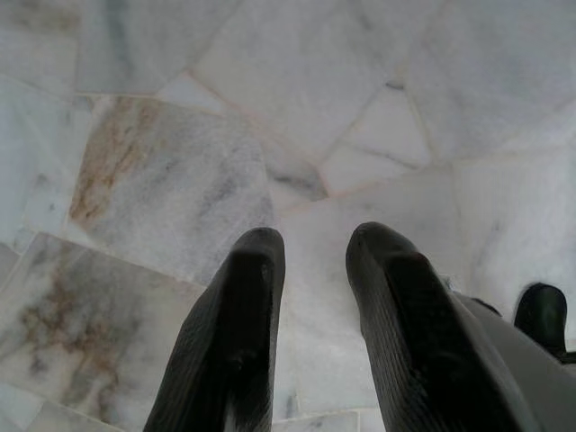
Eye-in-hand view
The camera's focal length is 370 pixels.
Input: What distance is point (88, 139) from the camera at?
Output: 30.0 inches
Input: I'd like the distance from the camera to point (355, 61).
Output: 26.5 inches
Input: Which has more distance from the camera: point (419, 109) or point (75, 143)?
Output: Point (75, 143)
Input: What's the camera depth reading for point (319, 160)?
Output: 26.7 inches
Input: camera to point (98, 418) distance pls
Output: 29.5 inches
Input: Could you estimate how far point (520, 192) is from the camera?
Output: 24.8 inches
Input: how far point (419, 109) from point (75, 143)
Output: 27.6 inches
